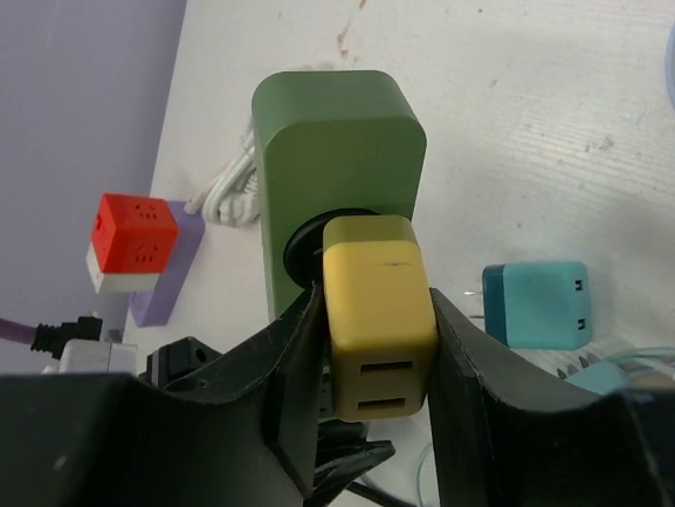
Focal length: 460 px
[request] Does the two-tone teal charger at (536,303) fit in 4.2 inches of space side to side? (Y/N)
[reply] Y
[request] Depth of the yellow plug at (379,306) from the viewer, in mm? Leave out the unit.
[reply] 110
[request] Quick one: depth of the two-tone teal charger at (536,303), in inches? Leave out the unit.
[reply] 8.4
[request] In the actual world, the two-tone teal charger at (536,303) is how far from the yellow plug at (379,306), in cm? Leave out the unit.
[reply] 12.7
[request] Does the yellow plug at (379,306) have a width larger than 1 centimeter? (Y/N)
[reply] Y
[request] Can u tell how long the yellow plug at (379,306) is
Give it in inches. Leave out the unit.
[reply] 2.1
